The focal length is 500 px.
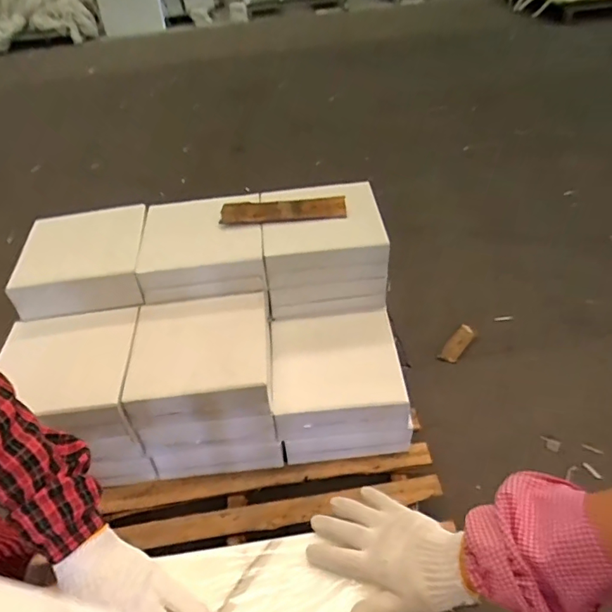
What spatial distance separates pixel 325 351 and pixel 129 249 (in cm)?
61.4

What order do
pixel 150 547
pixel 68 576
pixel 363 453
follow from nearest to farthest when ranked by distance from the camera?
pixel 68 576 → pixel 150 547 → pixel 363 453

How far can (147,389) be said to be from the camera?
3.564 feet

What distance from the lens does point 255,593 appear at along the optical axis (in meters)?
0.522

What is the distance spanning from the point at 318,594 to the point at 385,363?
33.66 inches

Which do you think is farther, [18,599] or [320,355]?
[320,355]

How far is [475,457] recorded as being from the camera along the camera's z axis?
4.614 ft

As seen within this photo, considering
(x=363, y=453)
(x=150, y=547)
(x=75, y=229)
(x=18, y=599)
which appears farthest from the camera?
(x=75, y=229)

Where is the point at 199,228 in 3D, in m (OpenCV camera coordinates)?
(-0.301, -0.220, 1.411)

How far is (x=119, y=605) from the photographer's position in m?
0.495

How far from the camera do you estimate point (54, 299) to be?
1309 mm

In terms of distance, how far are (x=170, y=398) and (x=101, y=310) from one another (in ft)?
1.324

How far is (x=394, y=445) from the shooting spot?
1274 mm

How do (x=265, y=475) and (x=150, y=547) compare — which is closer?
(x=150, y=547)

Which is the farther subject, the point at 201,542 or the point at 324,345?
the point at 324,345

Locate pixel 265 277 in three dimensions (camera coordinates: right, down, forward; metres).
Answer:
(-0.107, -0.076, 1.304)

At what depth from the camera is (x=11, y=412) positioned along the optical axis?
0.491 m

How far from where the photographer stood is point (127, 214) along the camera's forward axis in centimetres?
145.9

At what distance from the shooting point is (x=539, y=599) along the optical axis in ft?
1.365

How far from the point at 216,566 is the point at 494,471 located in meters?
1.057

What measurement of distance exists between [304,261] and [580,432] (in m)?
1.076

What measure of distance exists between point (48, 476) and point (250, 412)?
641 millimetres

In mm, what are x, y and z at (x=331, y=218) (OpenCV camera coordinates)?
(71, -244, 1382)
